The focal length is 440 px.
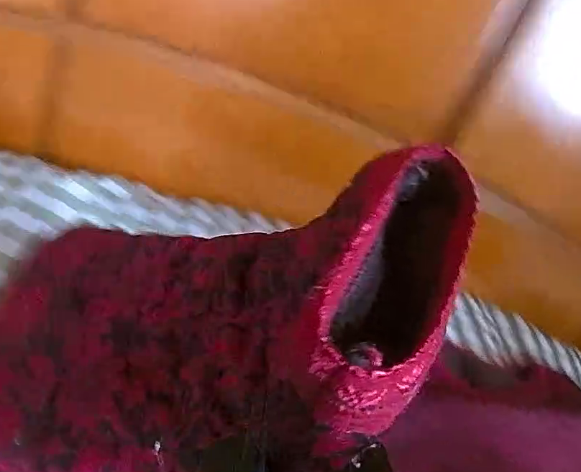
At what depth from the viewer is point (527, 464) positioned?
0.762 feet

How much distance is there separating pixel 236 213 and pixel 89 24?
0.241m

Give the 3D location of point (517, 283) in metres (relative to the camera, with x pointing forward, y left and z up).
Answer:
(0.517, -0.291, -0.054)

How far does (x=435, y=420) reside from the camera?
0.240 metres

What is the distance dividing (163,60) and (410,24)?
0.749 feet

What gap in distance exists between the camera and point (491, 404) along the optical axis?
26.9cm

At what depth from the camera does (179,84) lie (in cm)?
39.5

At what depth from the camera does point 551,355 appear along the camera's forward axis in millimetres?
467

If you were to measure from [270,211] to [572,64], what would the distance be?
36.4 cm

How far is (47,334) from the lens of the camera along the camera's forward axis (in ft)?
0.704

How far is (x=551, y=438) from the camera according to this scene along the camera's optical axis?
26.2cm

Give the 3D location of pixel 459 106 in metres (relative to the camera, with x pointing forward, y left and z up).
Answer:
(0.410, -0.166, 0.132)

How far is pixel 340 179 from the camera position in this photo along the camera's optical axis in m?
0.448

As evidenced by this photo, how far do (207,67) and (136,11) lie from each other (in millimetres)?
89

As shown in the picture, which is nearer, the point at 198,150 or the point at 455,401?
the point at 455,401

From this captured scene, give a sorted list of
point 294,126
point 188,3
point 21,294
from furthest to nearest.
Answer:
point 294,126 → point 188,3 → point 21,294

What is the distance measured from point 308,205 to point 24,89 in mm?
324

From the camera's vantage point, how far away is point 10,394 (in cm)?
18.1

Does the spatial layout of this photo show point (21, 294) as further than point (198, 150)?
No

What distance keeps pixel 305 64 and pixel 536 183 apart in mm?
284

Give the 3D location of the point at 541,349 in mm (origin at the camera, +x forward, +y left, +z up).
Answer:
(470, -309, -129)

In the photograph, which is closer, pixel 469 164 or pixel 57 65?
pixel 57 65

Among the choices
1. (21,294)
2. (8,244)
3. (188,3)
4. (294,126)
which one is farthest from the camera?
(294,126)
